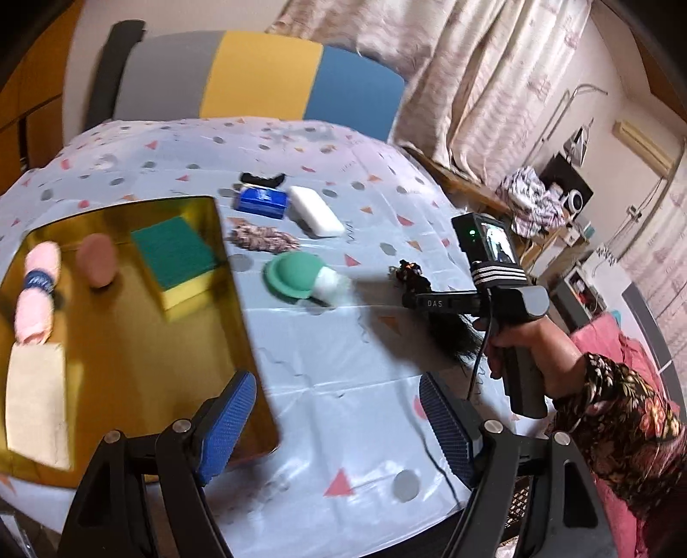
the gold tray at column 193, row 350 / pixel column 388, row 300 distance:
9.5 in
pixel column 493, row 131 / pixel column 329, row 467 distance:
61.8 in
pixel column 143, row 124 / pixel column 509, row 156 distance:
72.6 in
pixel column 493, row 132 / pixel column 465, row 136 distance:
9.0 in
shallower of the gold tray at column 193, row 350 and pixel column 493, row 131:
the gold tray at column 193, row 350
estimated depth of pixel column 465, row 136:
39.6 in
